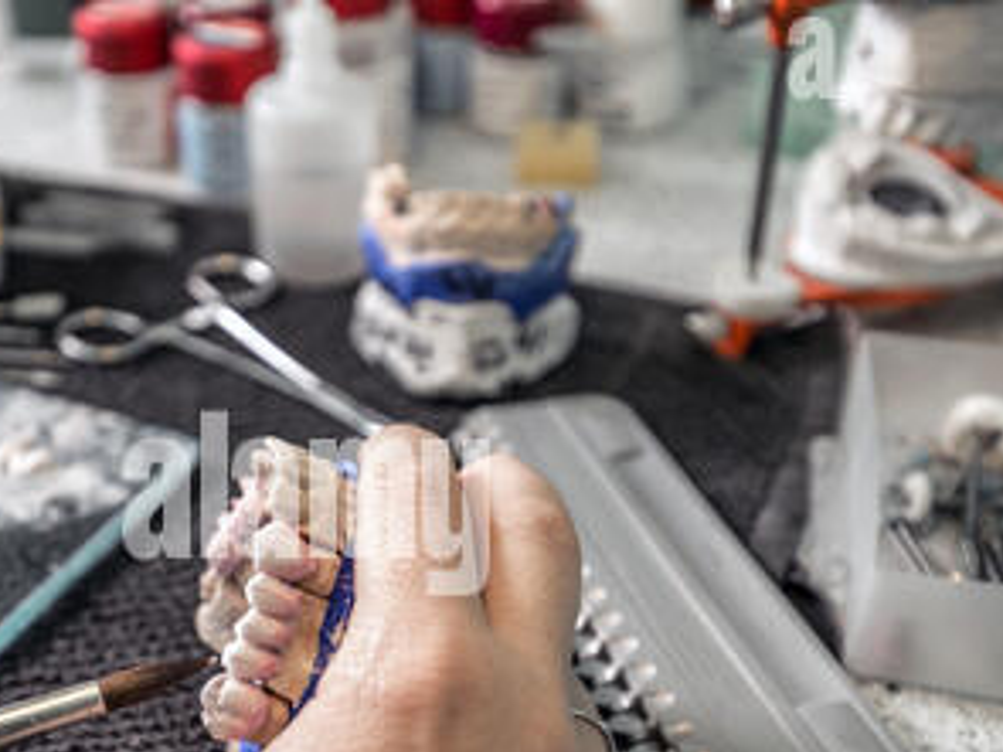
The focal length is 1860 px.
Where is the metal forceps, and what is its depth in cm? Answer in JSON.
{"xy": [215, 311], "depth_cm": 78.5}
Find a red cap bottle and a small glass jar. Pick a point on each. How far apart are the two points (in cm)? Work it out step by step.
Red cap bottle: at (222, 59), depth ≈ 81.9 cm
Small glass jar: at (219, 100), depth ≈ 84.2 cm
Gap across the image ≈ 1.3 cm
Depth gap = 84.2 - 81.9 = 2.3 cm
Straight-line distance = sqrt(gap across the image^2 + depth gap^2) = sqrt(1.3^2 + 2.3^2) = 2.6 cm
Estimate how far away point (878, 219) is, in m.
0.71
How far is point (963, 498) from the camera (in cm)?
64.5
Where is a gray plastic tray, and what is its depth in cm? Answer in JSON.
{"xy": [708, 648], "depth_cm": 60.3}
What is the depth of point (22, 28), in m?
1.01
